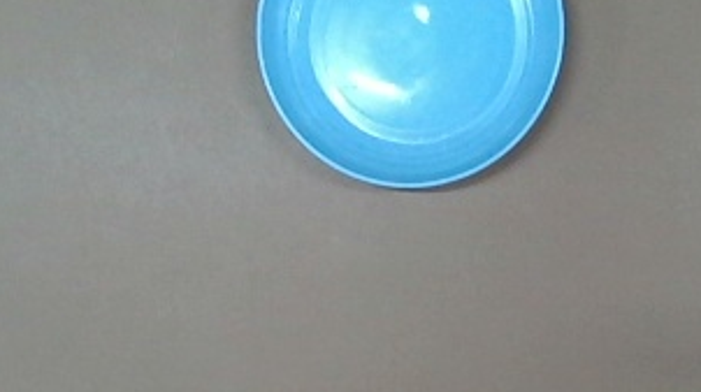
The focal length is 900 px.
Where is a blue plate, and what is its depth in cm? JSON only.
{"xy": [409, 15], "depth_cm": 59.4}
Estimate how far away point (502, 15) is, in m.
0.590
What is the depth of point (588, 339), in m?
0.621
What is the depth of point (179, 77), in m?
0.610
